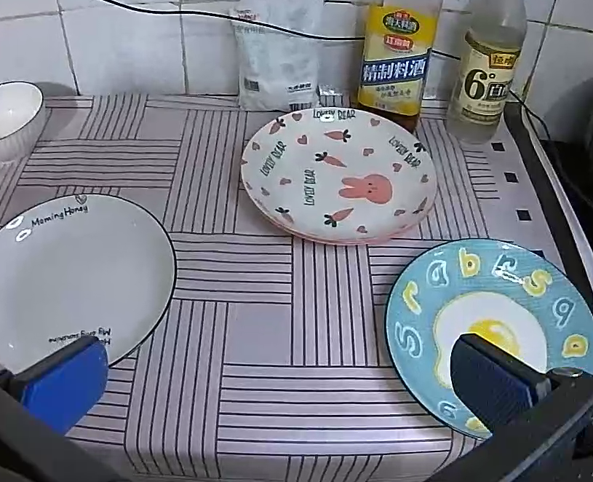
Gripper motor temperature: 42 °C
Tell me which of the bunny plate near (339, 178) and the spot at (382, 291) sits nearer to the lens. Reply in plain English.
The spot at (382, 291), it seems.
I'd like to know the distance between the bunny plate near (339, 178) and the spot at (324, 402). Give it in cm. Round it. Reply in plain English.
Just about 24 cm.
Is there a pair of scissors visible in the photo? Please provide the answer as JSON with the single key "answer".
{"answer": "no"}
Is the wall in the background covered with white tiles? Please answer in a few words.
Yes, it is tiled.
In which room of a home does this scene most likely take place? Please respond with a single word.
Kitchen
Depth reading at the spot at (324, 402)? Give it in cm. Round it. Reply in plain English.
Roughly 41 cm.
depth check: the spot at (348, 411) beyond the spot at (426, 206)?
no
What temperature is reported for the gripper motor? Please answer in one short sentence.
The gripper motor temperature is 42 °C.
